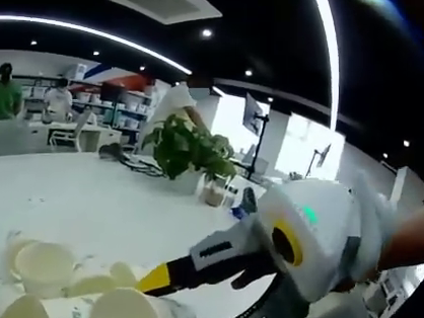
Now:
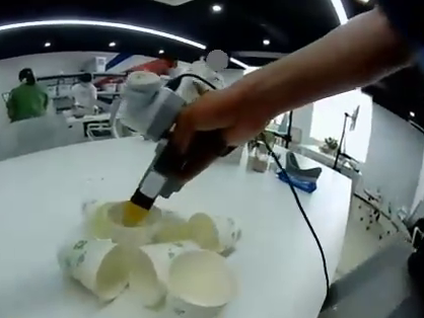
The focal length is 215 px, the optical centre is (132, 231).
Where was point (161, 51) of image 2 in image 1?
[142, 67]
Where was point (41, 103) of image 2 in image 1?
[10, 104]
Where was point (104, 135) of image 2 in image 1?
[68, 145]
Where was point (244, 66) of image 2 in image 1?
[222, 93]
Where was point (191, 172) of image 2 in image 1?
moved
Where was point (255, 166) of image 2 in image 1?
[208, 199]
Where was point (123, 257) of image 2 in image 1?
[27, 308]
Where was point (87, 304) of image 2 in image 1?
out of view
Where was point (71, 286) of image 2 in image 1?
out of view
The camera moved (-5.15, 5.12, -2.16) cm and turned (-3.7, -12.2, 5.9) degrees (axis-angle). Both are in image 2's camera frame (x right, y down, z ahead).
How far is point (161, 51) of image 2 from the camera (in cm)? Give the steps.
In image 1: (142, 67)
Lens distortion: too large to triangulate
Estimated depth ≈ 405.1 cm
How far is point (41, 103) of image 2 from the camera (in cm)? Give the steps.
In image 1: (10, 104)
Lens distortion: too large to triangulate
Estimated depth ≈ 180.0 cm
